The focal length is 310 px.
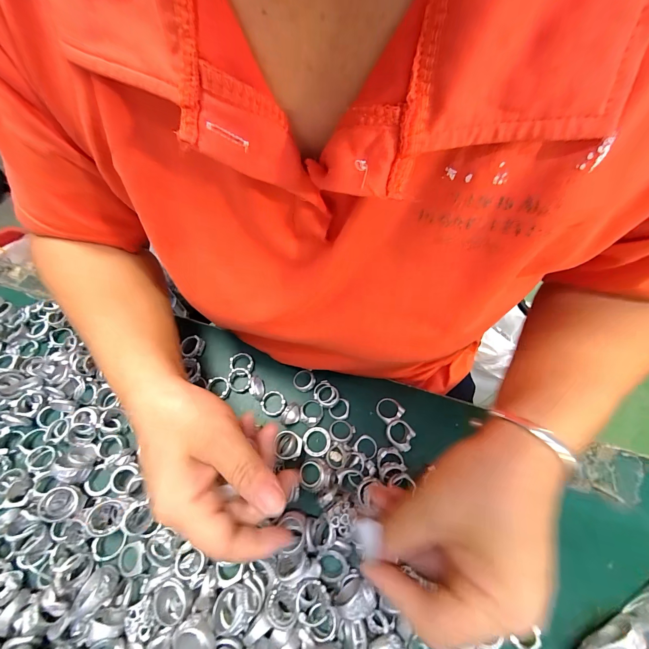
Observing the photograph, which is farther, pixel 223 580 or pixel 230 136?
pixel 223 580

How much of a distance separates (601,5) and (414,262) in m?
0.10

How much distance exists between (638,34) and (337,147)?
9.4 centimetres

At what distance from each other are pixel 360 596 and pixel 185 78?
312 mm

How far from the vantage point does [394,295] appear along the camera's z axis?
0.18m

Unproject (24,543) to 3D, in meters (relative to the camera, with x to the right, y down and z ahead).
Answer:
(-0.244, 0.177, 0.249)

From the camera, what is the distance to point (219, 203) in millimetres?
177

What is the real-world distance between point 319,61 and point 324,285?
0.11 metres

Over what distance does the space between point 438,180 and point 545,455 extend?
14.3 cm

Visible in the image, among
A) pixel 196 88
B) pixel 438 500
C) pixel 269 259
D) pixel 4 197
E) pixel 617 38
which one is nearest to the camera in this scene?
pixel 617 38

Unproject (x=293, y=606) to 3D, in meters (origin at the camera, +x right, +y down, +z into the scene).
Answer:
(-0.023, 0.203, 0.221)

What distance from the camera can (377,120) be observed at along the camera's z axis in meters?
0.11

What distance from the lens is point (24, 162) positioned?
0.19 metres

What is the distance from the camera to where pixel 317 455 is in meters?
0.28

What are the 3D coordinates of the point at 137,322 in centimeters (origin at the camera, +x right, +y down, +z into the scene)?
(-13.6, -0.1, 22.3)

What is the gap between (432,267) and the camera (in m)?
0.16

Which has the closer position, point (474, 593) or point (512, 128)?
point (512, 128)

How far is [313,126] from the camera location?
139 mm

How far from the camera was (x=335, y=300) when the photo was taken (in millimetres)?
197

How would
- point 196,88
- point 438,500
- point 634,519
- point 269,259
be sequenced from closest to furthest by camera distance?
point 196,88 < point 438,500 < point 269,259 < point 634,519

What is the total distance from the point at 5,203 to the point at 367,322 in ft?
5.71

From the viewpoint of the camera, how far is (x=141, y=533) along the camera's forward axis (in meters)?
0.24

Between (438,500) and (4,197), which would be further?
(4,197)
